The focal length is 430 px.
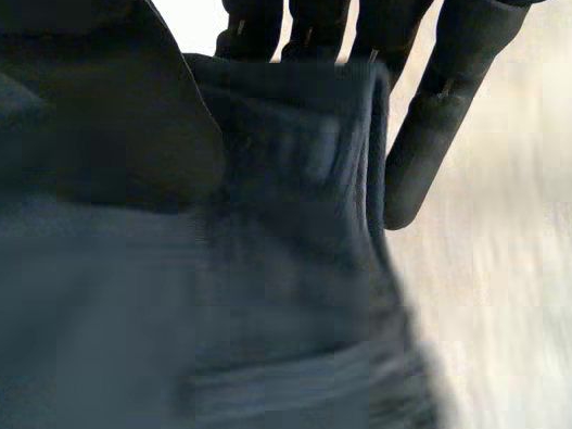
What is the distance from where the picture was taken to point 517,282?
0.57 metres

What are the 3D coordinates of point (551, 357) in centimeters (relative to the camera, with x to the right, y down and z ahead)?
(32.7, 17.7, 54.2)

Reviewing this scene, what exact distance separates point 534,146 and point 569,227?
0.12 m

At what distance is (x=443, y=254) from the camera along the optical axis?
1.981 feet

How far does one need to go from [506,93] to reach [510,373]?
0.38 meters

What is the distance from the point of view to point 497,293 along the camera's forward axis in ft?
1.88

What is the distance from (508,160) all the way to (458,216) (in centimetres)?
10.4

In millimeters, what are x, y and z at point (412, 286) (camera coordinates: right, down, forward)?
(176, 100, 605)

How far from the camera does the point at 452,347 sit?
1.885 ft

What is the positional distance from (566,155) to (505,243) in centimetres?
14.3

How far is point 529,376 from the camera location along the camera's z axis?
0.54 m

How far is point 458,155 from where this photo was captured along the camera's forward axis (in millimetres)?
628

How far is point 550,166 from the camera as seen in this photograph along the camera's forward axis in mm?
591

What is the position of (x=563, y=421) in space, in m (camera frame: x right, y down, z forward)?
(0.331, 0.247, 0.524)

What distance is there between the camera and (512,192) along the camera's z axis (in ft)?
1.96

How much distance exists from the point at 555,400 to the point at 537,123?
14.17 inches

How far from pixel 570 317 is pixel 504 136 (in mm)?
252

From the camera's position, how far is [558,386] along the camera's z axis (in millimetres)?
533
